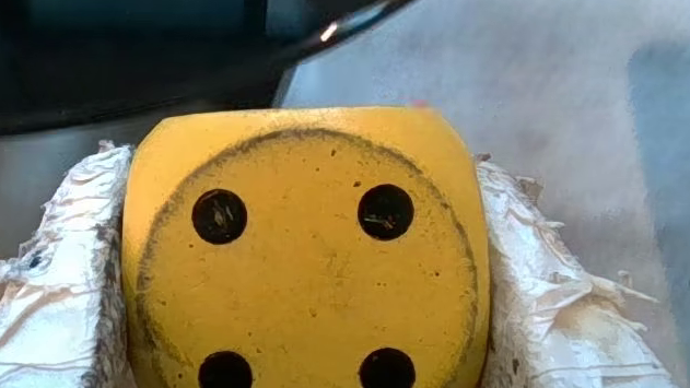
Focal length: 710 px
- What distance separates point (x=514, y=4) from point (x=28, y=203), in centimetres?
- 70cm
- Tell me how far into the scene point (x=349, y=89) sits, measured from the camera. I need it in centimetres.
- 93cm
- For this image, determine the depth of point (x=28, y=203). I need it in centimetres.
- 80cm
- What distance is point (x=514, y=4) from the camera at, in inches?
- 41in
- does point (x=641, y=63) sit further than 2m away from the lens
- no
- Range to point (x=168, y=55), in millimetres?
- 402mm
